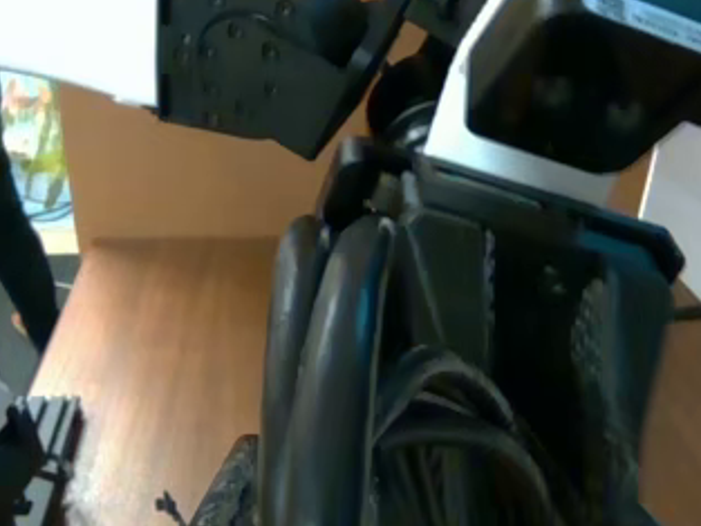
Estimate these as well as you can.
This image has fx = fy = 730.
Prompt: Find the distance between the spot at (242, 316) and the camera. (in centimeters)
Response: 88.6

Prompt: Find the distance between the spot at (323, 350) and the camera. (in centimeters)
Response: 7.3

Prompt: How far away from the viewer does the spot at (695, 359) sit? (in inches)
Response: 34.2

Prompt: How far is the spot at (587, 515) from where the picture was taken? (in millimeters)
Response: 153

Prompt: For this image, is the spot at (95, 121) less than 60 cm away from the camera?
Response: no

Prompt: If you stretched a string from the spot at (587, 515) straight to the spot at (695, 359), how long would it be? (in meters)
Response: 0.798

